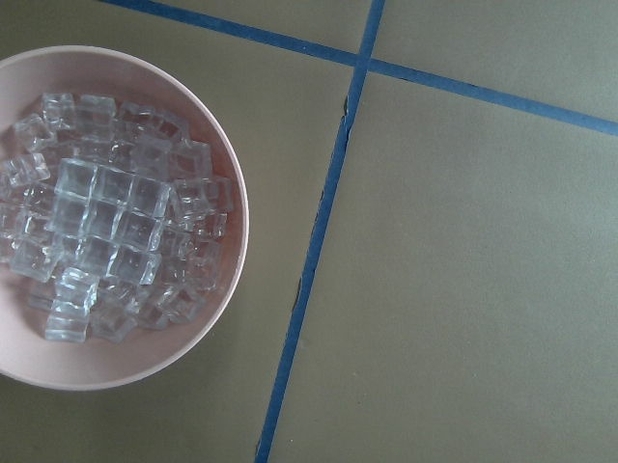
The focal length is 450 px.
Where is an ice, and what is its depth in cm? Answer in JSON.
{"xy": [31, 129], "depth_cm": 30.1}
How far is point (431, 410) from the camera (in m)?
0.362
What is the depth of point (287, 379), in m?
0.359
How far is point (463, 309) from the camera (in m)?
0.360
